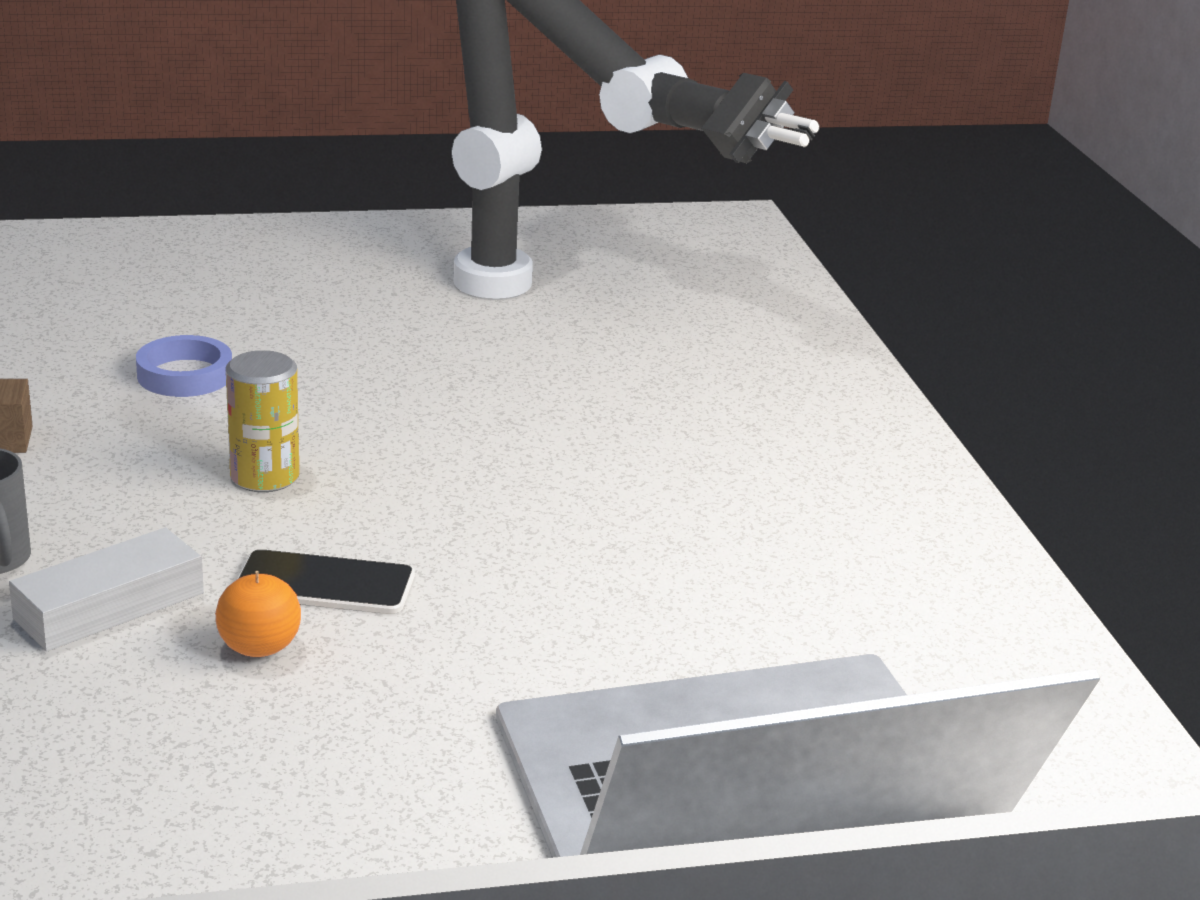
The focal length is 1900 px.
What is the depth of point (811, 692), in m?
1.554
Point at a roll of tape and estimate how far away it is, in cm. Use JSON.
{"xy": [183, 379], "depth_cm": 196.2}
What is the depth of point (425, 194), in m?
4.964
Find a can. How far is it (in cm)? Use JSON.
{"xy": [263, 420], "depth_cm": 176.9}
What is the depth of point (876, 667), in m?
1.590
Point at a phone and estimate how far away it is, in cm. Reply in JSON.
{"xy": [336, 580], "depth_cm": 166.8}
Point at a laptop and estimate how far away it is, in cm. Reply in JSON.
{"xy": [778, 753], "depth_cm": 123.6}
